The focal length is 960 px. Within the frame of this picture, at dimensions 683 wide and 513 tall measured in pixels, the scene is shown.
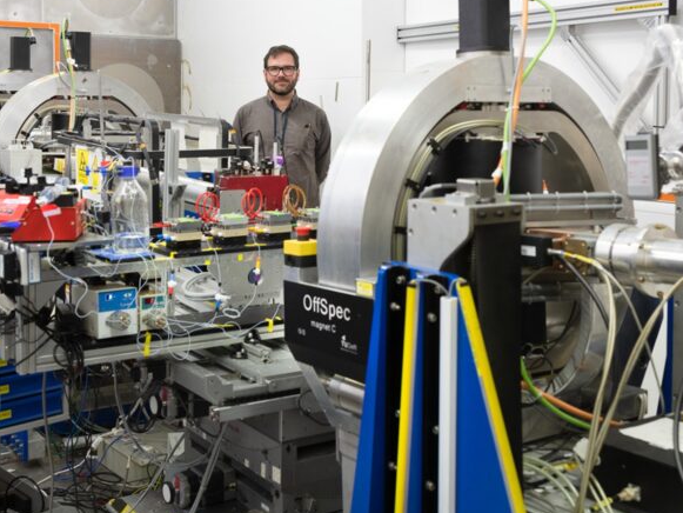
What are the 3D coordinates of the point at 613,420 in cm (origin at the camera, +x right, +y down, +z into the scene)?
(58, 35, 203)

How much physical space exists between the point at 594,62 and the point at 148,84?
4265mm

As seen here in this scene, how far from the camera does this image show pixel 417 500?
60.8 inches

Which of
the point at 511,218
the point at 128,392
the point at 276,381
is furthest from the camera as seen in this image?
the point at 128,392

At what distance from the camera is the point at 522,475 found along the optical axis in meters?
1.65

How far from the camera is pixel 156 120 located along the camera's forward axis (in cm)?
363

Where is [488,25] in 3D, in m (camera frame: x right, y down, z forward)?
(0.29, -0.46, 1.92)

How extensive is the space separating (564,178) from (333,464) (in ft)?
4.14

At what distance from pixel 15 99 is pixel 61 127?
0.59m

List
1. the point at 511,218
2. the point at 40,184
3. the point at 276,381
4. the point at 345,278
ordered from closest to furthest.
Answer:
the point at 511,218 → the point at 345,278 → the point at 276,381 → the point at 40,184

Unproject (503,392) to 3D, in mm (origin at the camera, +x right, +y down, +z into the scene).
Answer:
(260, 217, 1532)

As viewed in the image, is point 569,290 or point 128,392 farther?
point 128,392

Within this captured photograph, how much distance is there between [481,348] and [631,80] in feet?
2.61

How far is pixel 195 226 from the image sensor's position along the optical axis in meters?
3.00

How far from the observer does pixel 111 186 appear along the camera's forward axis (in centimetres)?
328

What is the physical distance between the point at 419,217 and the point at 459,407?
32 centimetres

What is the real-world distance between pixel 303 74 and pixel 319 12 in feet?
1.32

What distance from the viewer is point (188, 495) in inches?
124

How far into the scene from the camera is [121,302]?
9.25ft

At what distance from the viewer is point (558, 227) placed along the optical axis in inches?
69.9

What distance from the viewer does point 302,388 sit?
8.98ft

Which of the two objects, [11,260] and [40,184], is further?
[40,184]

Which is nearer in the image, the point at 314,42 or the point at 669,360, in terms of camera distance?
the point at 669,360
